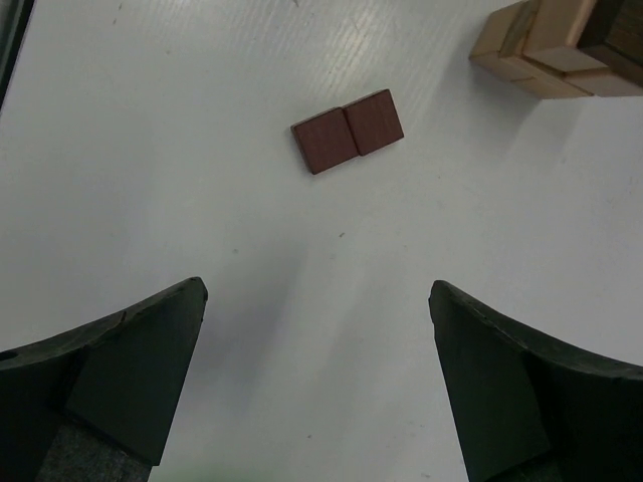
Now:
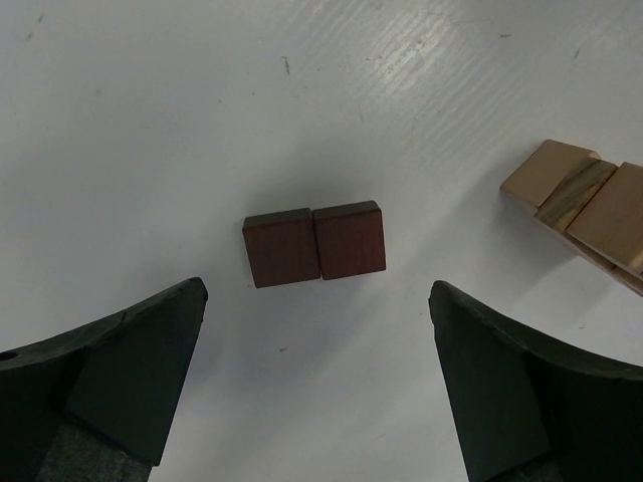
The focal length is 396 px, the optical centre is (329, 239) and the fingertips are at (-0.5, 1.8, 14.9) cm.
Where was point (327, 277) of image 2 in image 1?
[363, 153]
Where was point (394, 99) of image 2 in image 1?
[375, 8]
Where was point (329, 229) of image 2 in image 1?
[356, 113]
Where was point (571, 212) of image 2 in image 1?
[521, 39]
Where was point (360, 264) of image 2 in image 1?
[385, 137]
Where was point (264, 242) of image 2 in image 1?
[312, 134]
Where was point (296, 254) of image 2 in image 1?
[337, 140]
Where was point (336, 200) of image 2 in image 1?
[354, 96]
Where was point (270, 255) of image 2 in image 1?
[319, 143]
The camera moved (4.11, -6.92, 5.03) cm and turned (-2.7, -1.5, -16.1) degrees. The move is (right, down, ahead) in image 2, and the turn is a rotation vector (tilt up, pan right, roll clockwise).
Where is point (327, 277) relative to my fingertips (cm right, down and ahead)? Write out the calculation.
In image 1: (363, 153)
Lens distortion: small
With the camera's turn undone = (363, 153) rotated by (2.7, 1.5, 16.1) degrees = (399, 148)
Parallax in y = 148 - 277 = -129 px
Pixels from centre = 148 - 239 = -91 px
Depth = (focal length × move down - pixels from centre × move ahead) / parallax = (396 × (-6.92) - (-91) × 5.03) / (-129) = (-2740.32 - (-457.73)) / (-129) = -2282.59 / (-129) = 17.7 cm
Right of the camera = (x - centre x) × depth / focal length = (327 - 329) × 17.7 / 396 = -0.1 cm
Down from the camera = (y - centre y) × depth / focal length = (277 - 239) × 17.7 / 396 = 1.7 cm
From the fingertips = (right, down, depth) - fingertips = (-0.1, 1.7, 17.7) - (-0.5, 1.8, 14.9) = (0.4, -0.1, 2.8) cm
Would the fingertips close on that exact spot? no
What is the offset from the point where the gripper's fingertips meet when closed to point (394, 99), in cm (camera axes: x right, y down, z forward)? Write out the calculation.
In image 1: (375, 8)
Lens distortion: small
With the camera's turn undone = (375, 8) rotated by (2.7, 1.5, 16.1) degrees = (454, 5)
Parallax in y = 5 - 99 = -94 px
Pixels from centre = 5 - 239 = -234 px
Depth = (focal length × move down - pixels from centre × move ahead) / parallax = (396 × (-6.92) - (-234) × 5.03) / (-94) = (-2740.32 - (-1177.02)) / (-94) = -1563.3 / (-94) = 16.6 cm
Right of the camera = (x - centre x) × depth / focal length = (394 - 329) × 16.6 / 396 = 2.7 cm
Down from the camera = (y - centre y) × depth / focal length = (99 - 239) × 16.6 / 396 = -5.9 cm
From the fingertips = (right, down, depth) - fingertips = (2.7, -5.9, 16.6) - (-0.5, 1.8, 14.9) = (3.2, -7.7, 1.7) cm
Would the fingertips close on that exact spot? no
